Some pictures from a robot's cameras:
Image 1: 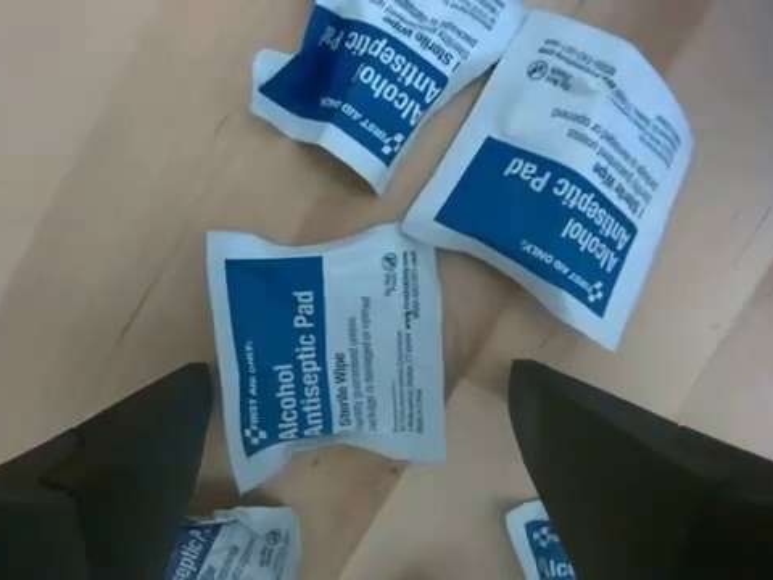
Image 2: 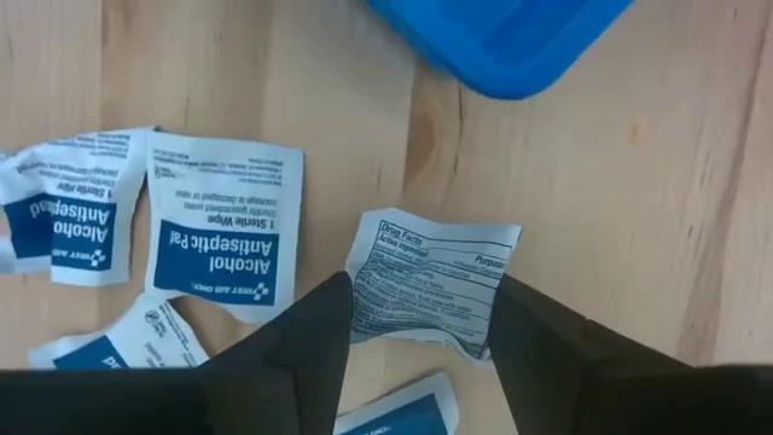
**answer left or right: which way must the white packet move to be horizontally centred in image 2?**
Right.

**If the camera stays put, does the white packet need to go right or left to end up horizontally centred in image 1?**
Left.

